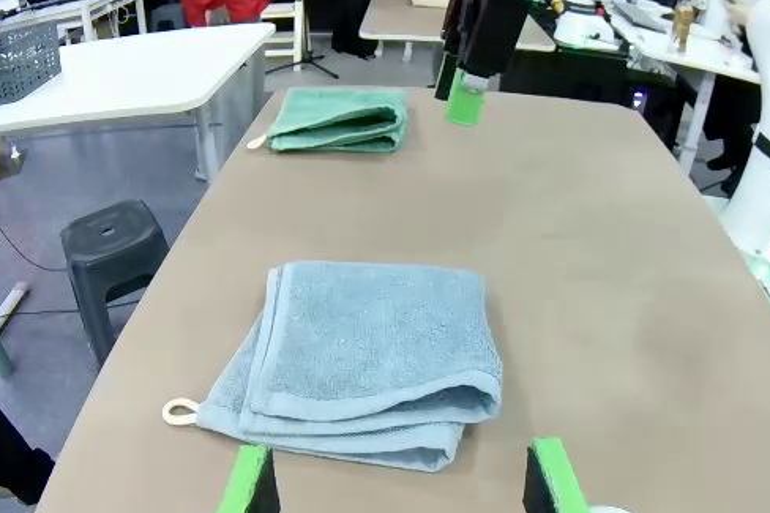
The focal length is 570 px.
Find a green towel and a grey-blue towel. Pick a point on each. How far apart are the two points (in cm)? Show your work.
Green towel: pixel (341, 120), depth ≈ 70.3 cm
Grey-blue towel: pixel (366, 359), depth ≈ 42.5 cm
Difference in the image plane ≈ 28.2 cm
Depth difference = 70.3 − 42.5 = 27.8 cm
Distance = √(difference in the image plane² + depth difference²) = √(28.2² + 27.8²) = 39.6 cm
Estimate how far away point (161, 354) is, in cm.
42.4
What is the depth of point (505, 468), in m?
0.355
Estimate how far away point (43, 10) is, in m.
2.296
